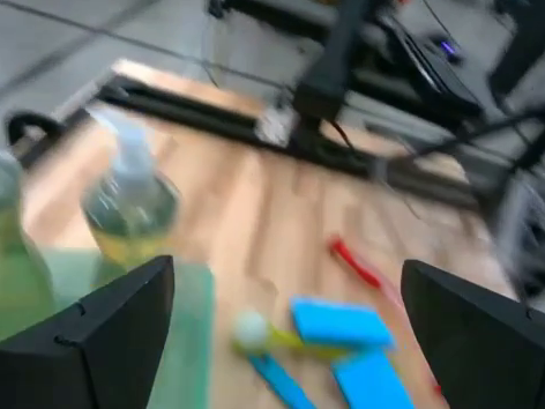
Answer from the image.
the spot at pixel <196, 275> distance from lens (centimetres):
45.4
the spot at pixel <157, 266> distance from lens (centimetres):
9.6
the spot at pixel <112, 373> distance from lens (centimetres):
6.8
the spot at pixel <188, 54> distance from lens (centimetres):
265.2
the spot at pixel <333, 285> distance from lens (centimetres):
49.8
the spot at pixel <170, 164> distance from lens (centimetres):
59.1
